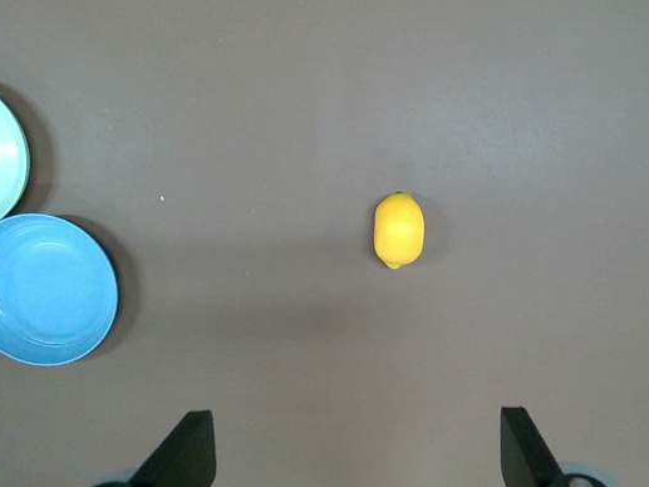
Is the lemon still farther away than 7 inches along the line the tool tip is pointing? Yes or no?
yes
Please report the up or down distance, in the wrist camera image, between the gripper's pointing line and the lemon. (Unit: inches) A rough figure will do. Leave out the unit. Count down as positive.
-1
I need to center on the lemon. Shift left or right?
right
